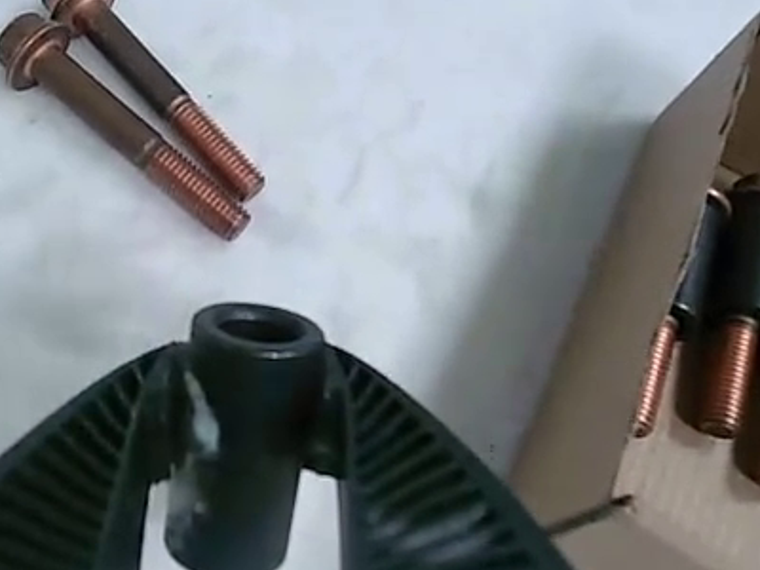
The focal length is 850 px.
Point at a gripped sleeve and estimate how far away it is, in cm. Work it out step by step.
Location: (246, 489)
Endpoints: (184, 434), (311, 451)
Size in pixels = sqrt((311 - 184)**2 + (451 - 434)**2) = 128 px
True size ~ 1.9 cm
Distance = focal length * true size / size in pixels = 850 * 1.9 / 128 = 12.6 cm
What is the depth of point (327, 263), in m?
0.22
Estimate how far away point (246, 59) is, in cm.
24.9
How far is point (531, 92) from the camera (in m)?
0.27
